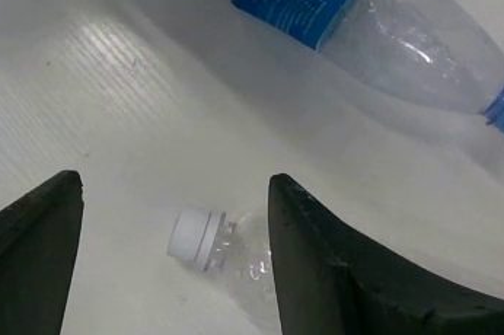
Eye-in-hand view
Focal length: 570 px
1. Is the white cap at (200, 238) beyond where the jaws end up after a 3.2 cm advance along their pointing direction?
Yep.
